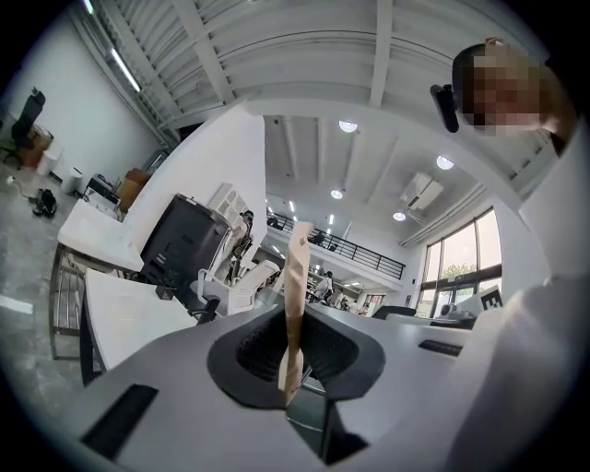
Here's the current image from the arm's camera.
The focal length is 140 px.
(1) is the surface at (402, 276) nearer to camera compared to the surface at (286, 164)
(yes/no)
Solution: yes
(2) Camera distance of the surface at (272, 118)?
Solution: about 4.59 m
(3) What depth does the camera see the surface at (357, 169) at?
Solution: about 5.38 m
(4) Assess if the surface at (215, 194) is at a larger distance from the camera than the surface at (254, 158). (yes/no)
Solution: no
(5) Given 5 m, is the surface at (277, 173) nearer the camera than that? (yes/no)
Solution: no
